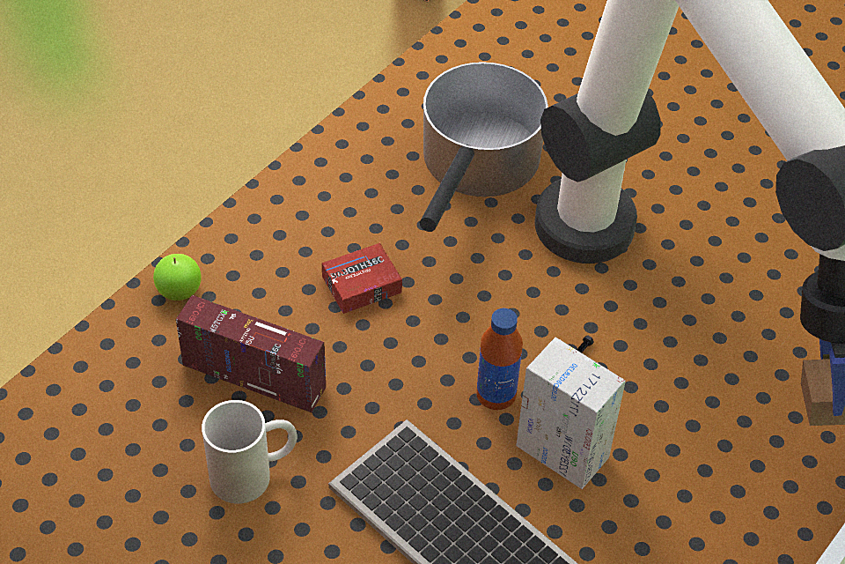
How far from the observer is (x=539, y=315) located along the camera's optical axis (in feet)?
6.599

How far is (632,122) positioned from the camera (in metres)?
1.910

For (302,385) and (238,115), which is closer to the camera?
(302,385)

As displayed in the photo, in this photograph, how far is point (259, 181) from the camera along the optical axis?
7.046ft

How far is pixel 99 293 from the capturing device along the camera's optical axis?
2984 mm

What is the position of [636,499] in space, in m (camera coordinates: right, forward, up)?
(0.253, 1.840, -0.257)

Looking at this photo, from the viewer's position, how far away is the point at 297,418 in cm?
190.1

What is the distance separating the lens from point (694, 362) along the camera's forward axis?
197.0cm

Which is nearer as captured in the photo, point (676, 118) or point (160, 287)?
point (160, 287)

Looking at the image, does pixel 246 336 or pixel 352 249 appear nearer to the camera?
pixel 246 336

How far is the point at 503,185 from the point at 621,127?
0.879ft

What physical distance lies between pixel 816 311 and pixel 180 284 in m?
0.789

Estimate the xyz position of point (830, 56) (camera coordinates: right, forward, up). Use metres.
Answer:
(0.613, 2.340, 0.338)

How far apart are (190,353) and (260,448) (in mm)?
211

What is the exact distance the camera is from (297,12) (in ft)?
11.512

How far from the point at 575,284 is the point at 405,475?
0.381m

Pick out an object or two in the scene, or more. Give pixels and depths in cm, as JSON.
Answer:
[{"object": "bottle", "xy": [499, 361], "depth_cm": 183.9}, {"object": "mug", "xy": [245, 464], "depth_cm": 176.3}]

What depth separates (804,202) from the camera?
1601mm
